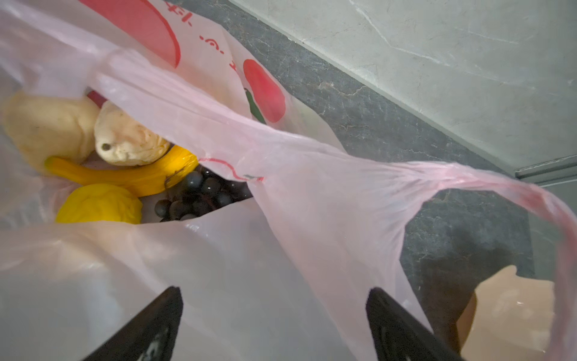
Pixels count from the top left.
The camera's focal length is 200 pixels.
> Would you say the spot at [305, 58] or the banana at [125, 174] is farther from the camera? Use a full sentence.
Comparing how far the spot at [305, 58] and the banana at [125, 174] are from the camera, the farther is the spot at [305, 58].
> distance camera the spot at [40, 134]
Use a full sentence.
The estimated depth of the spot at [40, 134] from the camera is 18.0 centimetres.
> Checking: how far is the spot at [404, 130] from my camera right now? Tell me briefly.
The depth of the spot at [404, 130] is 38.6 centimetres.
